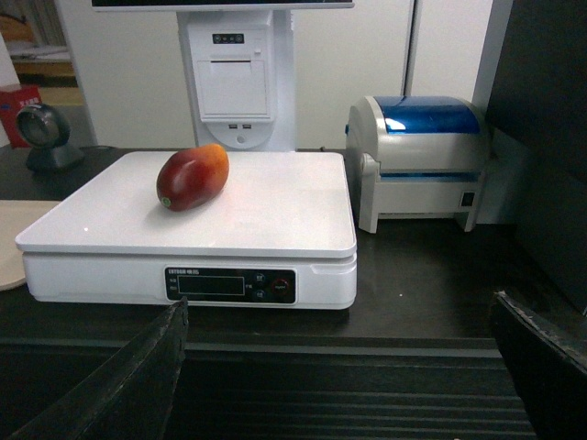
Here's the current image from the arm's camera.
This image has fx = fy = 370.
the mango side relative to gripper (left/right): left
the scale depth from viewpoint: 426 millimetres
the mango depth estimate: 402 millimetres
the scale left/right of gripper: left
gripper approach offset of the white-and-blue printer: 397 millimetres
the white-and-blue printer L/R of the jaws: right
